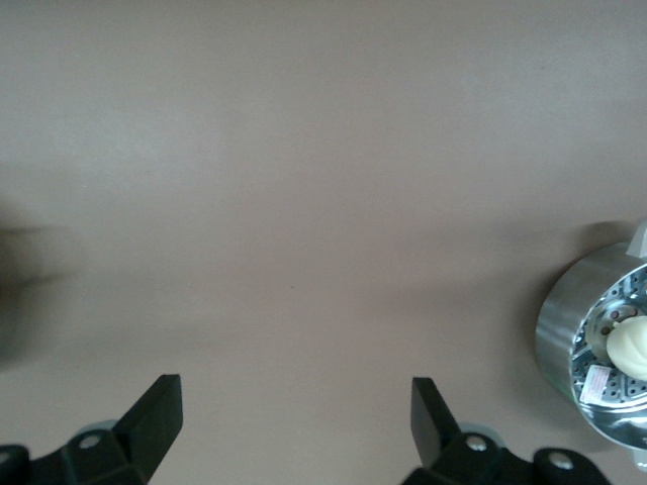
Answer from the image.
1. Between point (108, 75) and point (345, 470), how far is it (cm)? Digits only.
59.3
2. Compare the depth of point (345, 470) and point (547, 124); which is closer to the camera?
point (547, 124)
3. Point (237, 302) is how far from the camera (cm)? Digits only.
50.0
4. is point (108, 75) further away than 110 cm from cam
No
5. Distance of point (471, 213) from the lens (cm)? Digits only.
47.8
